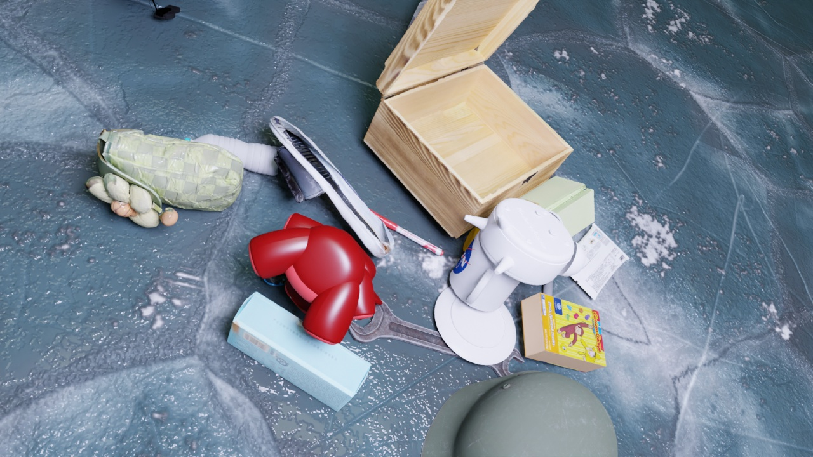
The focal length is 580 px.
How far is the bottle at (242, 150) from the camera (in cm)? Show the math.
Opposite edges: (192, 140), (275, 157)
Real size ≈ 12.4 cm
Apparent size = √((275 - 192)² + (157 - 140)²) = 85 px
Distance from the camera = focal length × real size / apparent size = 580 × 12.4 / 85 = 84.6 cm
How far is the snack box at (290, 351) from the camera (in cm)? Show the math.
Opposite edges: (236, 313), (358, 390)
Real size ≈ 17.9 cm
Apparent size = √((358 - 236)² + (390 - 313)²) = 144 px
Distance from the camera = focal length × real size / apparent size = 580 × 17.9 / 144 = 72.1 cm
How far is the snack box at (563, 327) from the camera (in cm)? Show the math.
Opposite edges: (522, 332), (601, 332)
Real size ≈ 11.9 cm
Apparent size = 601 - 522 = 79 px
Distance from the camera = focal length × real size / apparent size = 580 × 11.9 / 79 = 87.4 cm
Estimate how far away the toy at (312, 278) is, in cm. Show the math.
Opposite edges: (252, 238), (341, 342)
Real size ≈ 17.2 cm
Apparent size = √((341 - 252)² + (342 - 238)²) = 137 px
Distance from the camera = focal length × real size / apparent size = 580 × 17.2 / 137 = 72.8 cm
